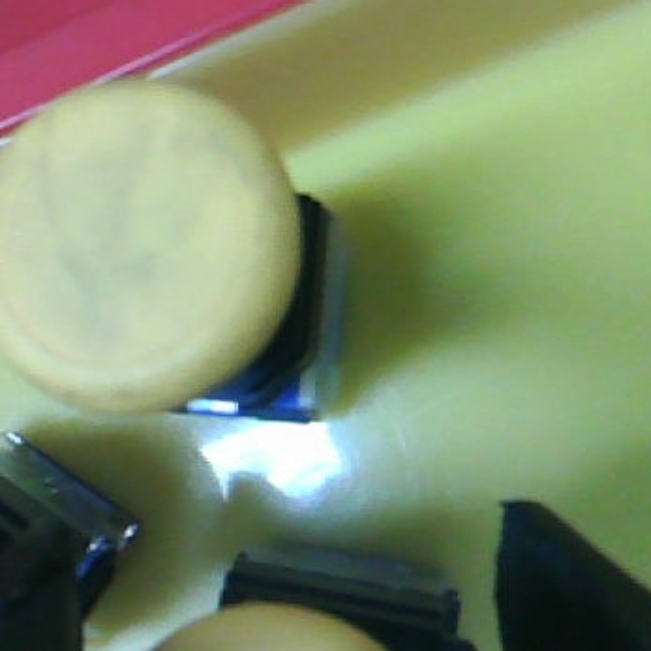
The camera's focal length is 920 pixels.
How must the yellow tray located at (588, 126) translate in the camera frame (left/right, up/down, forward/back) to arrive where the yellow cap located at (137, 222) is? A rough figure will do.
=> Left: 0.07 meters, then down: 0.03 meters, then back: 0.07 meters
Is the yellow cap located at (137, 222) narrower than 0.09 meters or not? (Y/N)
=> Y
